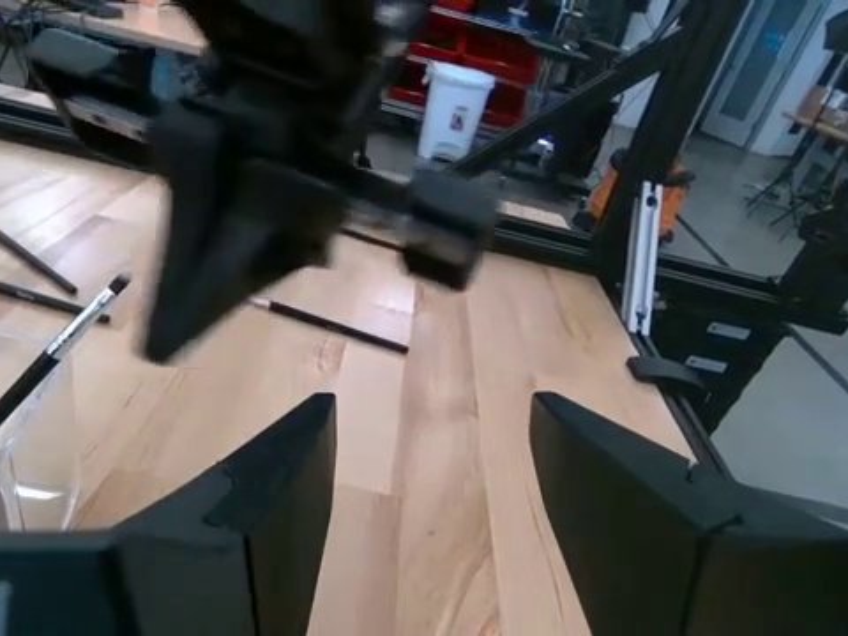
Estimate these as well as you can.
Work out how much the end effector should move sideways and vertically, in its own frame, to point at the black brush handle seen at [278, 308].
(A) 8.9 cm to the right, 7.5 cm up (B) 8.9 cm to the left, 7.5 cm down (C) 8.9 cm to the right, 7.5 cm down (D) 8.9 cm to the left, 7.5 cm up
(B)
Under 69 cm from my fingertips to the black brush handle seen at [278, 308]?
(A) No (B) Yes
(B)
